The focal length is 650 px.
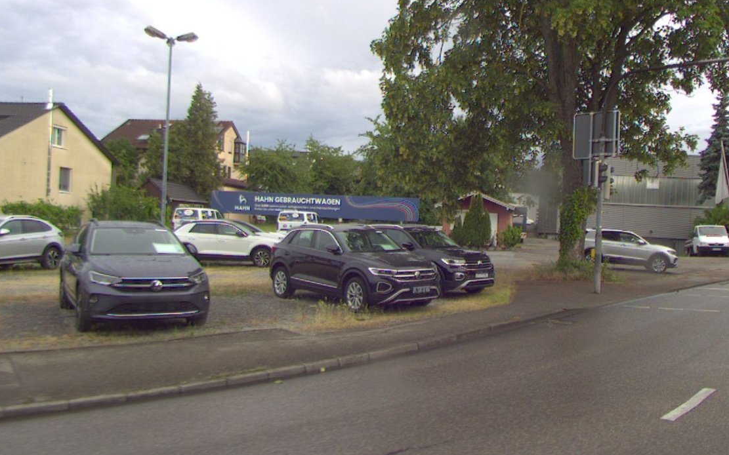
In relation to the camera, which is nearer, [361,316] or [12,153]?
[361,316]

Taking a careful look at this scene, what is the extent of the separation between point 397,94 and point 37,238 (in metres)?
11.1

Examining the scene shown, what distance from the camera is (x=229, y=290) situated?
14117 millimetres

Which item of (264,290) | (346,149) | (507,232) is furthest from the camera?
(346,149)

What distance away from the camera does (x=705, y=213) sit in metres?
48.9

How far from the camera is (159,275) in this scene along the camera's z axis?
9030 mm

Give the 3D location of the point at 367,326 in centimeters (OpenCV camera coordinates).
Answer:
(6, 147, 997)

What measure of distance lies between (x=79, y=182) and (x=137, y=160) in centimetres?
2162

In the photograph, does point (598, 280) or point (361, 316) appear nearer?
point (361, 316)

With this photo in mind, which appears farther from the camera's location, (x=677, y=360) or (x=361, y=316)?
(x=361, y=316)

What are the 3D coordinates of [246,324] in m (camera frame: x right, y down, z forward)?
(-1.70, 1.35, 9.50)

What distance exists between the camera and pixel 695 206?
54.6m

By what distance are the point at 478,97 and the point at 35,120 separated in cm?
3438

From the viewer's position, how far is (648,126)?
2130cm

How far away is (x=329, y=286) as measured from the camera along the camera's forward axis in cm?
1265

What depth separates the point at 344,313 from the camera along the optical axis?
1110cm

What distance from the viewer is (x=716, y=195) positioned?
47818mm

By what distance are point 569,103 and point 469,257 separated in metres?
6.69

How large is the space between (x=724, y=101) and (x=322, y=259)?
48.0 meters

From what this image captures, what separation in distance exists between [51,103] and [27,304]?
36755mm

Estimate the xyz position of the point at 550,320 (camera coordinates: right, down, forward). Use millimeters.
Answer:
(3306, 1594, 11300)

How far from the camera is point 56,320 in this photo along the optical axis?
9504 mm

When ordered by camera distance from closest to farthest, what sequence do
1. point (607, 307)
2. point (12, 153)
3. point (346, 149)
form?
1. point (607, 307)
2. point (12, 153)
3. point (346, 149)
